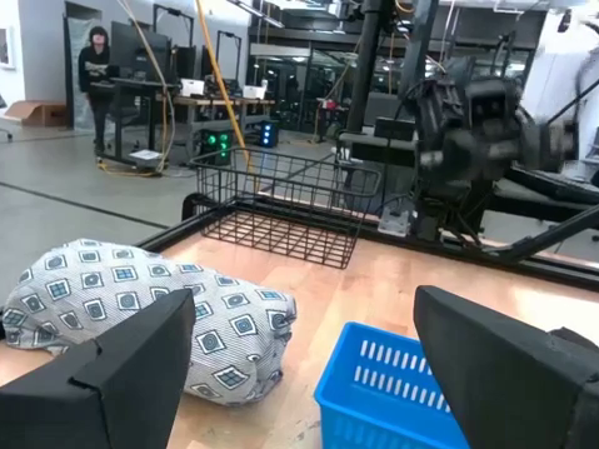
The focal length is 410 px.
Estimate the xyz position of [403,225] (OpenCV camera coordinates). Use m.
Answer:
(0.197, 0.003, 0.792)

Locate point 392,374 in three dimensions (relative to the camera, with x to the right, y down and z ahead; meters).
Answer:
(0.079, 0.129, 0.352)

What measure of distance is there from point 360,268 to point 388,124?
65.3cm

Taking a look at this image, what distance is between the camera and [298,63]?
4.726 meters

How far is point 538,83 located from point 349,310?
184.86 inches

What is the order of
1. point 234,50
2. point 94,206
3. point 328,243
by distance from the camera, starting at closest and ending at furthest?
point 328,243
point 94,206
point 234,50

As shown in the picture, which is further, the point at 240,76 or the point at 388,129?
the point at 240,76

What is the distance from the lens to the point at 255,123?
4789 millimetres

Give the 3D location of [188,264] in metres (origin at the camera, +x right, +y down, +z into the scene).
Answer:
(-0.101, 0.036, 0.360)

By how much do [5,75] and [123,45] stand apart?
1.962 metres

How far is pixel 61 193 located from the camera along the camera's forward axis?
123.83 inches

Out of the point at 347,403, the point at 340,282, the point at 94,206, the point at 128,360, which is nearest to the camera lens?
the point at 128,360

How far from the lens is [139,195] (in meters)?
3.384

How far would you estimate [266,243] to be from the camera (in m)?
0.663

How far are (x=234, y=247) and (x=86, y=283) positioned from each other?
0.309 metres

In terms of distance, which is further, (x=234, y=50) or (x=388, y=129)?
(x=234, y=50)

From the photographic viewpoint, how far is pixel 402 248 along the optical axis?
29.30 inches

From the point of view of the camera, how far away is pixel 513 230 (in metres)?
0.995

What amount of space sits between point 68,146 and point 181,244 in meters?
4.876

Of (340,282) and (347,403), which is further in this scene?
(340,282)

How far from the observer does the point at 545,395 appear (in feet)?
0.216

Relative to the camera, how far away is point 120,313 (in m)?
0.314

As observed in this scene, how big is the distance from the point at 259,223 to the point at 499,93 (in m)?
0.428
